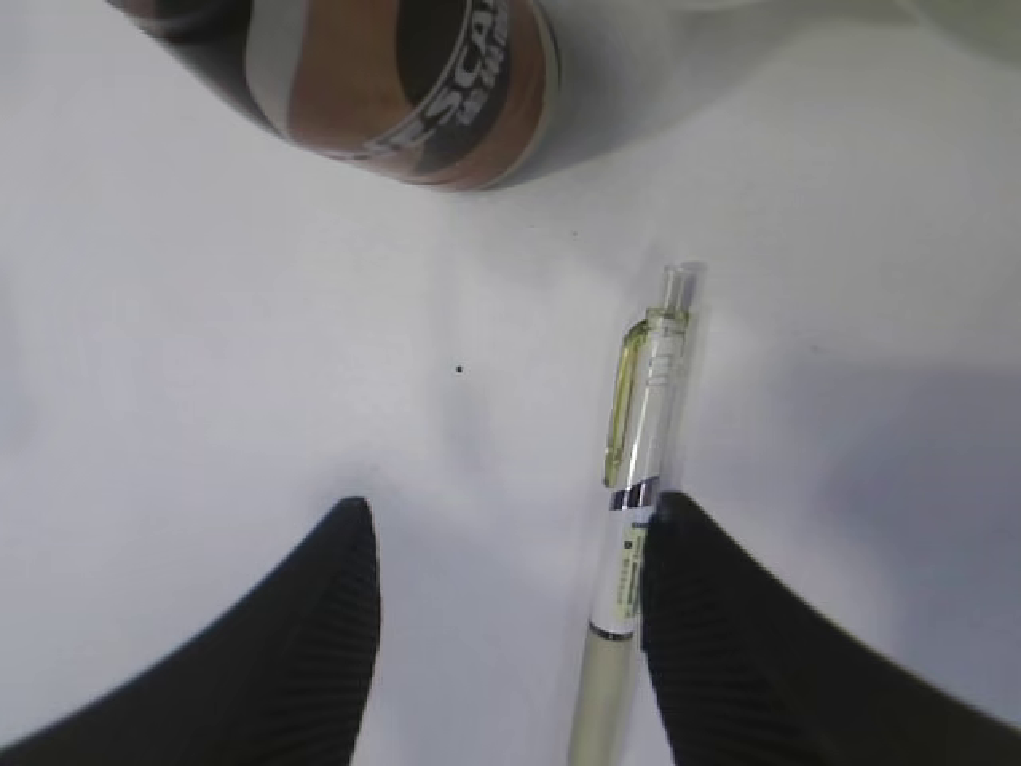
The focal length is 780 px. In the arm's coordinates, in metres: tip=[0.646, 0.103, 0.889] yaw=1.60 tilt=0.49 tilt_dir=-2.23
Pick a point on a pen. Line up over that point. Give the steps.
Pen: pixel (650, 367)
Spot straight below the gripper: (627, 410)
Error right in the image ≈ 0.005 m
Error up in the image ≈ 0.012 m
Image right, in the arm's axes = (cos(yaw), sin(yaw)) = (cos(1.60), sin(1.60)) = (-0.029, 1.000)
Image up, in the arm's axes = (-sin(yaw), cos(yaw)) = (-1.000, -0.029)
Move = error right × image right + error up × image up = 0.005 × (-0.029, 1.000) + 0.012 × (-1.000, -0.029) = (-0.012, 0.005) m
Goal = tip + move = (0.646, 0.103) + (-0.012, 0.005) = (0.634, 0.108) m
Distance to move = √((-0.012)² + 0.005²) = 0.013 m
Lined up before the move (within 0.02 m)? 0.013 < 0.02, so yes
